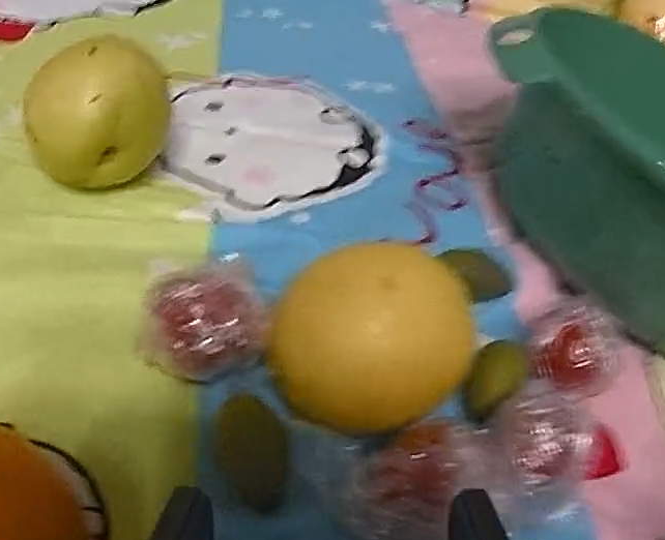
Tell me how far into the scene the point at [644, 302] sits, measured from the camera. Tell me briefly. Measured from the camera, the point at [644, 302] is 21.8 cm away.
Tell me how far into the scene the point at [24, 408] sits, measured from the camera. Tell me briefly. Measured from the camera, the point at [24, 408] is 15.1 cm away.
Tell me how far into the scene the point at [333, 155] sits, measured from the camera. Tell me briefly. Measured from the camera, the point at [333, 155] is 27.8 cm away.
Tell me how far into the scene the point at [152, 482] sits, measured from the camera. Tell me briefly. Measured from the camera, the point at [152, 482] is 14.8 cm away.
